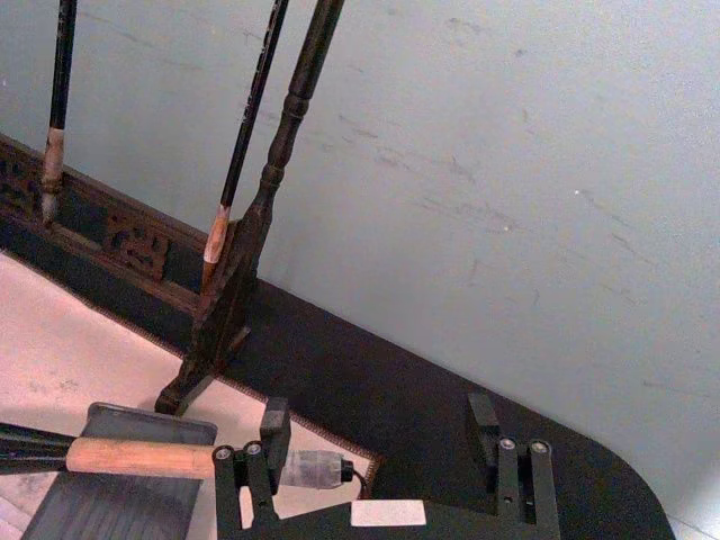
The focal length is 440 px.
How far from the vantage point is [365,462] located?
0.990 ft

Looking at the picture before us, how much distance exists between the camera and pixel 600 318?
0.40 metres

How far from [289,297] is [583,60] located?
0.33 meters

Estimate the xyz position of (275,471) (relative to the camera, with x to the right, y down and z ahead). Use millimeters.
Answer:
(-25, 62, 135)

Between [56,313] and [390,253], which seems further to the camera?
[390,253]

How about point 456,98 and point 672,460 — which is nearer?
point 456,98

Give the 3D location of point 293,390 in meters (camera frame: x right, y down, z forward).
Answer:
(-0.050, 0.094, 0.344)

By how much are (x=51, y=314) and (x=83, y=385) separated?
0.248ft

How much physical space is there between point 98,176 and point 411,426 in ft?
1.41

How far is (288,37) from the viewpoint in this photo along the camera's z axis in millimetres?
387

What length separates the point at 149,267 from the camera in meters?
0.30

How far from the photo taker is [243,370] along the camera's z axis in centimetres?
34.3

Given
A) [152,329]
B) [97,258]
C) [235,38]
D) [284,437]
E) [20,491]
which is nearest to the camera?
[284,437]

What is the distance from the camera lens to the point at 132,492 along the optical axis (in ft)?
0.62

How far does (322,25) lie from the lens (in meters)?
0.22

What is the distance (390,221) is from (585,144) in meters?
0.17

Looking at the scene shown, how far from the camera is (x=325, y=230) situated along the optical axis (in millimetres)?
439

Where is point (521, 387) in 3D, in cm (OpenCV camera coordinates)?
(16.3, 11.7, 43.9)

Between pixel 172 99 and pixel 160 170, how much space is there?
7.5 cm

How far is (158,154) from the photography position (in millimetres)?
463

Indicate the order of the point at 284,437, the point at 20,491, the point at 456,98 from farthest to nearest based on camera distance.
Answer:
the point at 456,98, the point at 20,491, the point at 284,437

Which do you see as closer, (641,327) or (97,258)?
(97,258)

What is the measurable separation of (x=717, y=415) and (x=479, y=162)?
31.5 cm
